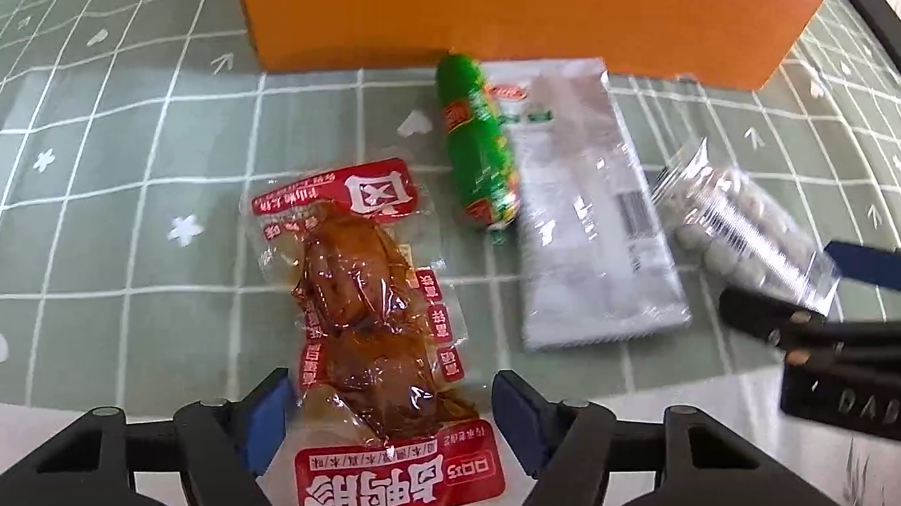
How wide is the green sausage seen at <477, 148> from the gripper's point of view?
2.3 cm
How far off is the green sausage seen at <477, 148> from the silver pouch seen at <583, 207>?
4.7 cm
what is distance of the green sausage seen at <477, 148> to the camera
18.2 cm
